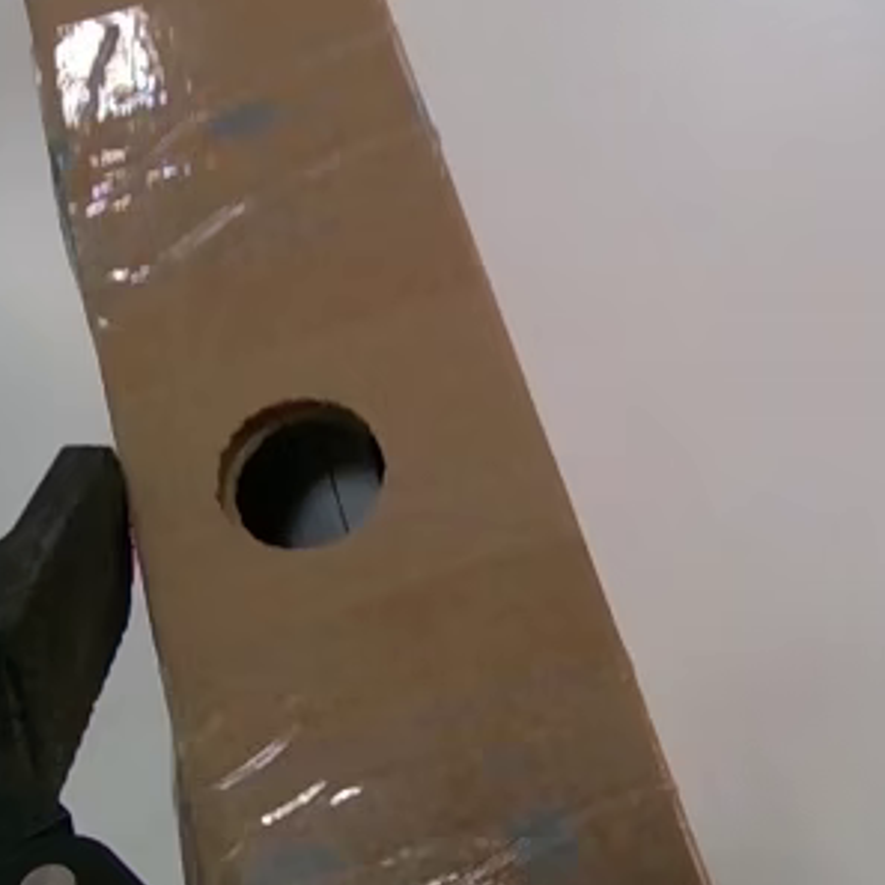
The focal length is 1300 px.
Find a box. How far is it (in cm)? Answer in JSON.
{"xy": [427, 797], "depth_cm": 13.7}
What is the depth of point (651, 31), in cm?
48.3
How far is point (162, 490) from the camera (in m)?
0.155
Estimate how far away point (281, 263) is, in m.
0.168
